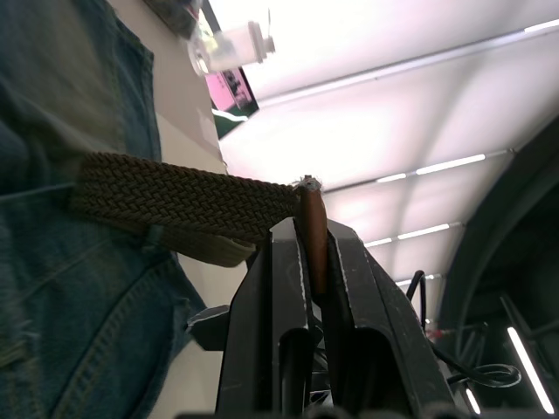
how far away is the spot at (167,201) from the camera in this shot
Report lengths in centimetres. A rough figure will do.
Close to 17 centimetres.

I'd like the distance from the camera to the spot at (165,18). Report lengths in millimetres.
Its depth is about 490 millimetres.

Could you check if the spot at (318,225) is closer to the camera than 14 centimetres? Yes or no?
yes

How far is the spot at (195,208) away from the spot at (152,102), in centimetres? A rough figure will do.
26 centimetres

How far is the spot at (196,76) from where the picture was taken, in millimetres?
Maybe 652 millimetres.

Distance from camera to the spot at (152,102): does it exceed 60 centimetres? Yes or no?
no

